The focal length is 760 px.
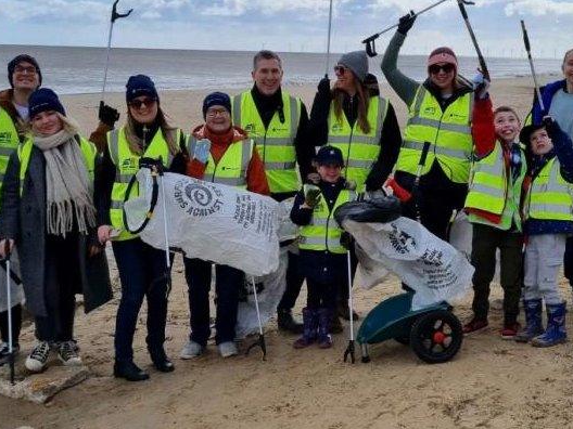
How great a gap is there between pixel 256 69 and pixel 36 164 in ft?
5.67

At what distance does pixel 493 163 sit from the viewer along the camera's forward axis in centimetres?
546

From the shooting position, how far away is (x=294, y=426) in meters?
4.44

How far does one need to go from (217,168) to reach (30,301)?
1606 mm

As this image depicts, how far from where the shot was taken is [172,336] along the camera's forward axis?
21.5 ft

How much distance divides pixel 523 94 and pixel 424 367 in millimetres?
32331

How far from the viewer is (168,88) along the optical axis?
46.6 m

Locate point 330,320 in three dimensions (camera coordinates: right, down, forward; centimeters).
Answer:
(35, 83, 595)

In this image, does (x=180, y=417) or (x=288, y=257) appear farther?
(x=288, y=257)

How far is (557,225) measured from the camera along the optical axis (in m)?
5.41

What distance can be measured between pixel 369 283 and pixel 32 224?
2511 mm

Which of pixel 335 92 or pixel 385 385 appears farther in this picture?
pixel 335 92

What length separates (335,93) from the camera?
230 inches

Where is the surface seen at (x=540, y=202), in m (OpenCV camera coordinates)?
(1.83, -0.09, 5.44)

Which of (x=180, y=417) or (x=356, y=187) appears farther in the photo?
(x=356, y=187)

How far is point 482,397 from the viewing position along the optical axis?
455 cm

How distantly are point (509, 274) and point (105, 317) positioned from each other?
3.71m

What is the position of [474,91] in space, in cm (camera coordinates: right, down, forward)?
(138, -90, 557)

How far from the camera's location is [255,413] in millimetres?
4712

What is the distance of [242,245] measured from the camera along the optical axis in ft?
17.4

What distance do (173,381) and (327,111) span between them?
235 centimetres
